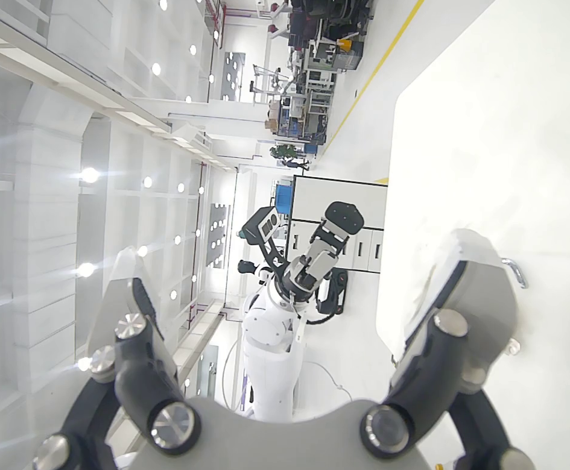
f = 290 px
What's the camera depth reading for the spot at pixel (385, 275)? (in m)

0.72 meters

What's the camera depth reading for the spot at pixel (207, 262)? (in m)

7.12 meters

What's the camera depth reading for the spot at pixel (513, 88)? (in m)

0.33 meters

What's the camera depth reading for the spot at pixel (515, 26)? (in m)

0.32 meters

